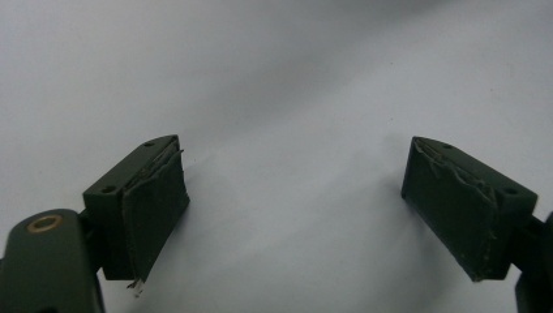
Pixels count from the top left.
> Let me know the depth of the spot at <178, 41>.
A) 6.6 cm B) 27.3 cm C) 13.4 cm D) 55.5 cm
C
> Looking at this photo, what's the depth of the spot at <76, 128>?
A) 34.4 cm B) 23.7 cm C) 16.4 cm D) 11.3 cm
D
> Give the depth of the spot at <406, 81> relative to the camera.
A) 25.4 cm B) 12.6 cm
B
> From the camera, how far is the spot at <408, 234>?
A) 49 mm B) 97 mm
B
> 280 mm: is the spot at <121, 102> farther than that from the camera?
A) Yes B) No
B
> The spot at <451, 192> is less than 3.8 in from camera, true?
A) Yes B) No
A
